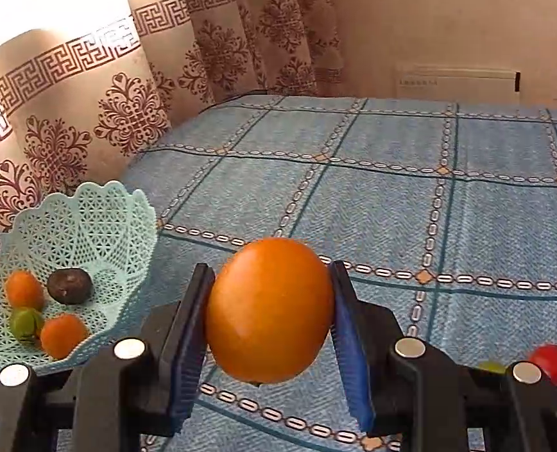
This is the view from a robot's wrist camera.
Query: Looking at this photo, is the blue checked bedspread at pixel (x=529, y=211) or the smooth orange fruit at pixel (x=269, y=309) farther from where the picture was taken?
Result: The blue checked bedspread is farther.
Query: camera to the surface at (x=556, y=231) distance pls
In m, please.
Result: 0.271 m or so.
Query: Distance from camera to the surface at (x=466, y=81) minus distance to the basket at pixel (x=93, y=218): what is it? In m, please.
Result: Close to 0.712 m.
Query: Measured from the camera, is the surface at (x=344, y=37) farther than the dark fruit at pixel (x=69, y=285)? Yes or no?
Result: Yes.
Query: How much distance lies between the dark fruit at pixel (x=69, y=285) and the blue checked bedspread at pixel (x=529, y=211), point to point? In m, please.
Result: About 0.402 m apart.
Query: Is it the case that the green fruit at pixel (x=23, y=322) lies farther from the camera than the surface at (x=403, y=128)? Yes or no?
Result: No.
